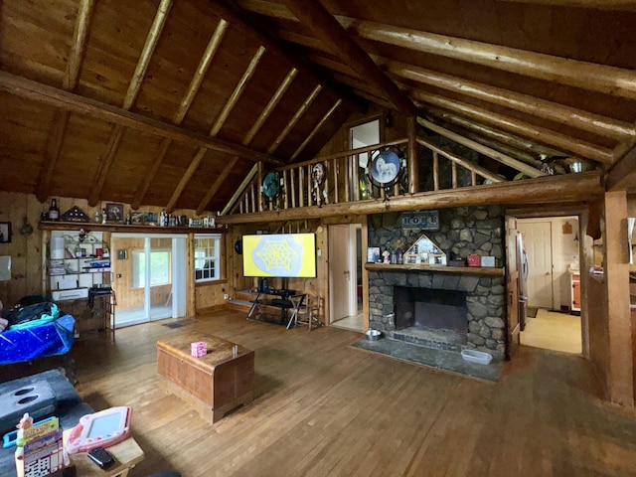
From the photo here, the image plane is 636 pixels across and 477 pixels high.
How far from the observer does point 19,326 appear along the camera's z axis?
11.5 feet

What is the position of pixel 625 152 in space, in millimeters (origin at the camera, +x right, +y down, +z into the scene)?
(2427, -678, 2289)

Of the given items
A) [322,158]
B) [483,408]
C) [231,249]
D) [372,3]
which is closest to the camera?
[372,3]

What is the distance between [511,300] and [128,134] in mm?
6402

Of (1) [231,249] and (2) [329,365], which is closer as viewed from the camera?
(2) [329,365]

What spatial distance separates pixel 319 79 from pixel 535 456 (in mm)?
5163

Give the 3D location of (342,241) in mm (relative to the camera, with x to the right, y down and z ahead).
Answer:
(541, 77, 6445)

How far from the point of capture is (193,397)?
2953 mm

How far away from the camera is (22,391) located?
234cm

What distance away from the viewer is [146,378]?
3.63m

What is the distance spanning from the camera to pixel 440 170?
4.52m

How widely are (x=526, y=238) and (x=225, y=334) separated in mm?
7229

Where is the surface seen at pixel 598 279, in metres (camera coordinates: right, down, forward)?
(3.26, 0.48, 3.37)

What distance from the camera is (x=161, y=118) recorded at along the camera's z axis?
4422 millimetres

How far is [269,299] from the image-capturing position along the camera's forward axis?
22.5ft

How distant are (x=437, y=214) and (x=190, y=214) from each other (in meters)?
5.40

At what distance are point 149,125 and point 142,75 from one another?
72cm

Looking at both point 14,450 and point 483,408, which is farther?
point 483,408

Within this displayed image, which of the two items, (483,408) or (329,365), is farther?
(329,365)

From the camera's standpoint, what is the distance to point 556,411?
283 cm

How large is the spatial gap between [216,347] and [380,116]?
15.7ft

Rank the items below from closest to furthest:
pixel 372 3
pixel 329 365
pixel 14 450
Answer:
pixel 14 450
pixel 372 3
pixel 329 365

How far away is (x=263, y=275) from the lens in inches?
253
